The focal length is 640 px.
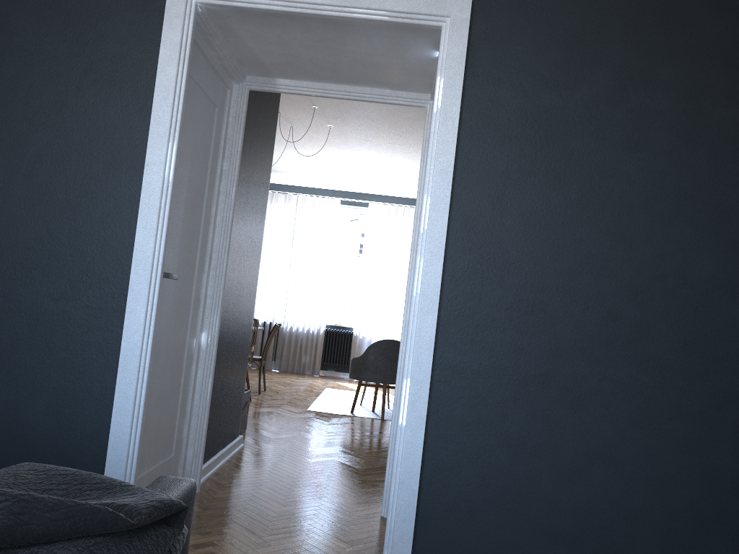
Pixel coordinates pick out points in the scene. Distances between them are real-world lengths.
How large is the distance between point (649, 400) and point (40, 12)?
2.79 m

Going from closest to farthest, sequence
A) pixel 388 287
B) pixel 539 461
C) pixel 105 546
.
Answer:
pixel 105 546 < pixel 539 461 < pixel 388 287

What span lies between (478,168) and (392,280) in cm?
750

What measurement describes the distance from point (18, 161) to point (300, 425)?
3.60 m

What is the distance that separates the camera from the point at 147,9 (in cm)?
251

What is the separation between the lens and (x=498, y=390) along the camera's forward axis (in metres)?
2.40

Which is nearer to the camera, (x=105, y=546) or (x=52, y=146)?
(x=105, y=546)

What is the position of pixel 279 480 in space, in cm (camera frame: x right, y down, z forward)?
(-53, 114, 378)

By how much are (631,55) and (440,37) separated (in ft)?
2.50

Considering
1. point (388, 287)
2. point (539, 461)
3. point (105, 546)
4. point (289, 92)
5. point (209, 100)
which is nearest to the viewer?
point (105, 546)

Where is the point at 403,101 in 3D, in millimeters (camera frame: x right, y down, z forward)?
(179, -993, 3418)

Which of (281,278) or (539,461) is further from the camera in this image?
(281,278)

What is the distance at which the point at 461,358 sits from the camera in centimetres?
241

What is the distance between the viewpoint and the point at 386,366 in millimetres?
6444

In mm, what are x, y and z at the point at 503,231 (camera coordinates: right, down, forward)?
(508, -213, 2426)

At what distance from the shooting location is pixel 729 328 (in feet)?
7.82

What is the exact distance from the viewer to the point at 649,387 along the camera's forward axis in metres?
2.38

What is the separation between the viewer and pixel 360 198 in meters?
10.2

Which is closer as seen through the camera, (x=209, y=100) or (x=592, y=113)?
(x=592, y=113)

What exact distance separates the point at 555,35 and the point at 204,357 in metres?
2.25

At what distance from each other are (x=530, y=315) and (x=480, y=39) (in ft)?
3.54

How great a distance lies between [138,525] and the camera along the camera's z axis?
115 centimetres

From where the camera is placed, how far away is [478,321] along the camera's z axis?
2415 millimetres
